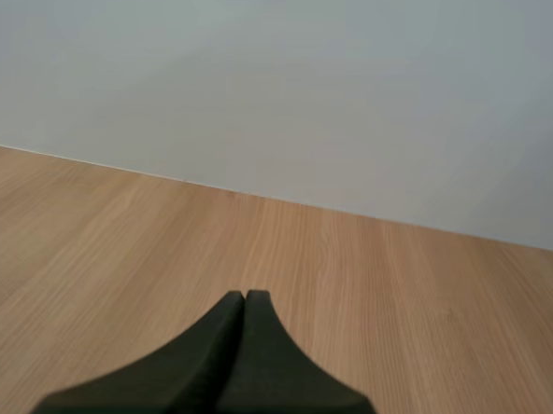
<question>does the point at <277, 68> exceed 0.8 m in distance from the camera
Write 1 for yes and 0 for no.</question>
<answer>0</answer>
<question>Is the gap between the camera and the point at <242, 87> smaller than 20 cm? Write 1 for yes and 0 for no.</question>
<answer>0</answer>
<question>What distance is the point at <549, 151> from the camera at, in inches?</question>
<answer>16.8 in</answer>
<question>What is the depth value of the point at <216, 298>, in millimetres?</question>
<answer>348 mm</answer>
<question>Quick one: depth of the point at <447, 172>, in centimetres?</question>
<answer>46.0 cm</answer>
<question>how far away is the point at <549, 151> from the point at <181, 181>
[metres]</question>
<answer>0.479 m</answer>
